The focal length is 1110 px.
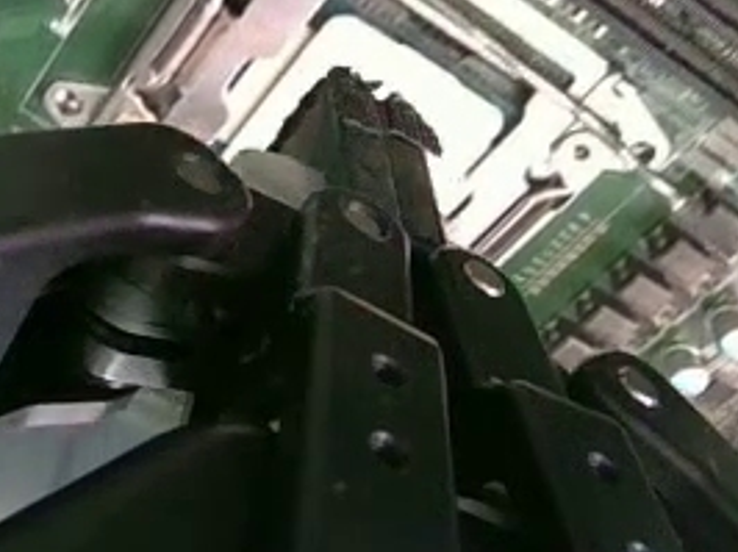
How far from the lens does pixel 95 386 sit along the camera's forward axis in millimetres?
106

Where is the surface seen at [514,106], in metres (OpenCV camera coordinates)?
(0.026, -0.031, 0.200)

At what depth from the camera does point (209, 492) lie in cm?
8.0

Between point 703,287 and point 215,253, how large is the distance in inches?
5.95

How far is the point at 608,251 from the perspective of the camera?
0.747ft

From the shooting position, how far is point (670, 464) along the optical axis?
111 millimetres

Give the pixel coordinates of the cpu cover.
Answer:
[253,23]

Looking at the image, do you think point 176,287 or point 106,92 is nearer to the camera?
point 176,287

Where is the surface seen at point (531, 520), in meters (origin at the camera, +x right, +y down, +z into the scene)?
(0.013, 0.019, 0.091)

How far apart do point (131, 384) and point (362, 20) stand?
99 mm

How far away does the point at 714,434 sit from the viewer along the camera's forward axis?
4.69 inches

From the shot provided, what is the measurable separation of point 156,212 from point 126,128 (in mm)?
13

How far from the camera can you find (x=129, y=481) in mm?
78

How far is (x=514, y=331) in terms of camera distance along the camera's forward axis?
0.119m

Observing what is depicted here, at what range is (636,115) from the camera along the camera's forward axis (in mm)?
207

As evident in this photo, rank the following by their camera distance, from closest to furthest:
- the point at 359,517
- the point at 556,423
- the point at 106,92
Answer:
the point at 359,517 → the point at 556,423 → the point at 106,92

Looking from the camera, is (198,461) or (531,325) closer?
(198,461)

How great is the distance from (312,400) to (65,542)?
0.022m
